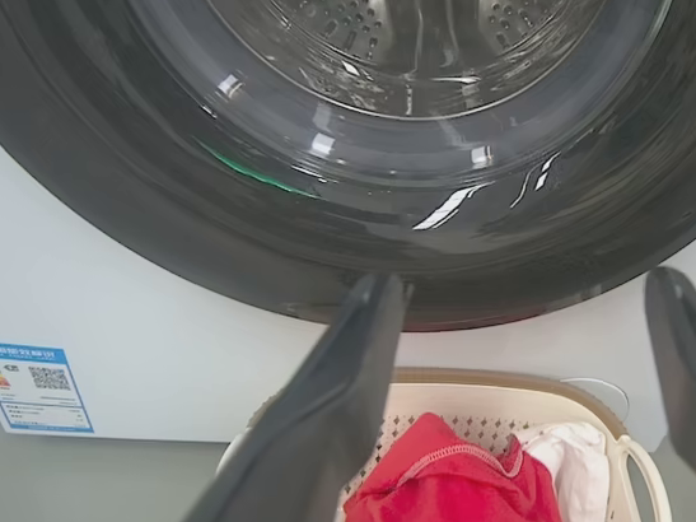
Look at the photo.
What distance separates the spot at pixel <261, 245> from the camera? [cm] Tell me briefly.

It's roughly 41.3 cm from the lens.

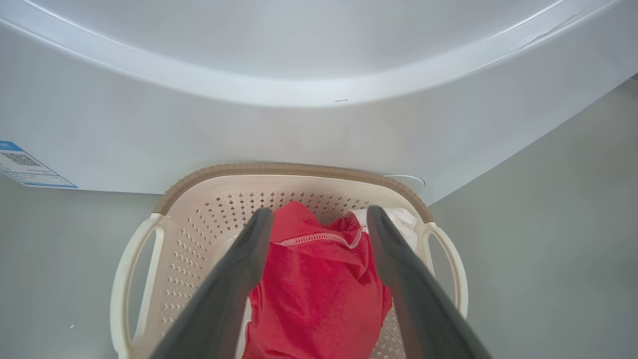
What distance separates the clothes near <319, 288> from the camera? [cm] Tell me briefly.

It's roughly 22.9 cm from the lens.

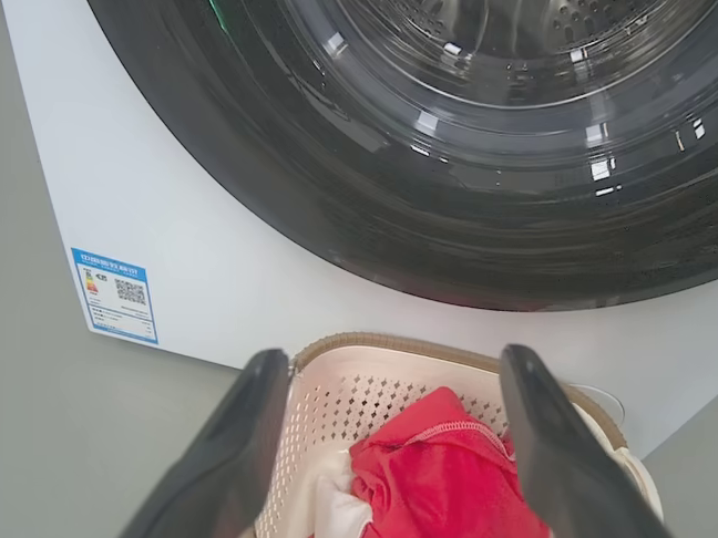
What distance separates the washing machine near <149, 210> from the camera? [cm] Tell me briefly.

It's roughly 44.9 cm from the lens.

